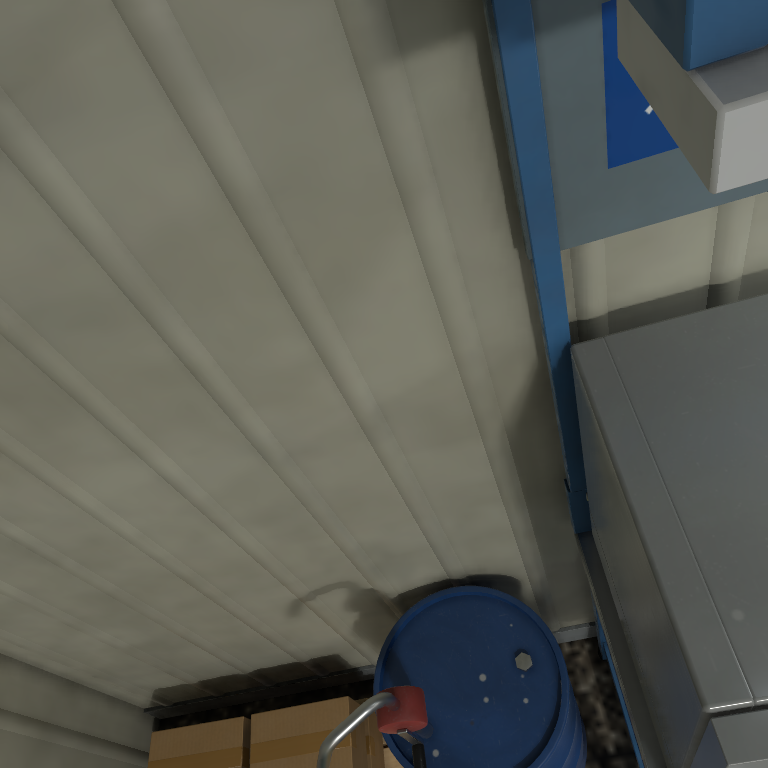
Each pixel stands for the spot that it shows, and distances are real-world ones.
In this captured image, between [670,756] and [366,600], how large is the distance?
0.778 meters

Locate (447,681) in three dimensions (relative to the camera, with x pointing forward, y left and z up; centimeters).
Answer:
(138.1, -13.1, -61.4)

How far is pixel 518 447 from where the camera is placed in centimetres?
111.9

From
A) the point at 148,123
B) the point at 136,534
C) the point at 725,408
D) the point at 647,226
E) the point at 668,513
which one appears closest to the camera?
the point at 148,123

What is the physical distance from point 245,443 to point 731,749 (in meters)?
0.727

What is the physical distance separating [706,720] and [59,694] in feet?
5.590

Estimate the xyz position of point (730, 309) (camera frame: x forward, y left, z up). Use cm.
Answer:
(79.4, -41.1, 8.8)

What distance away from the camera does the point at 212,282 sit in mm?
779

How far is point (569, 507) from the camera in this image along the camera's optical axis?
1.222 m

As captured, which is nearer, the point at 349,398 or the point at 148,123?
the point at 148,123

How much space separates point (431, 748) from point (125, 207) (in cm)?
115.3

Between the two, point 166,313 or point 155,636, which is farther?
point 155,636

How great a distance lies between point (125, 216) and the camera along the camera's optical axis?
0.699 meters

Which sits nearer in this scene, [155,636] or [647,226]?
[647,226]

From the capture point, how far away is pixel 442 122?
651 mm

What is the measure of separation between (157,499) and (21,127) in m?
0.681

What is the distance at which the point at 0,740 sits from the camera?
1.543 meters

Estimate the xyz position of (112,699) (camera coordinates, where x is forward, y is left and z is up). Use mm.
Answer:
(1946, 790, -918)

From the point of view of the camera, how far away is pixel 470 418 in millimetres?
1041

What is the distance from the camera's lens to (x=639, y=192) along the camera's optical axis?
2.241 feet

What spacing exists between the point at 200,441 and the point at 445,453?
1.291 ft

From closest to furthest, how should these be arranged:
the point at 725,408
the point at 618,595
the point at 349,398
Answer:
the point at 725,408, the point at 349,398, the point at 618,595

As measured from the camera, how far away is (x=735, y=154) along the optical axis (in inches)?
7.49
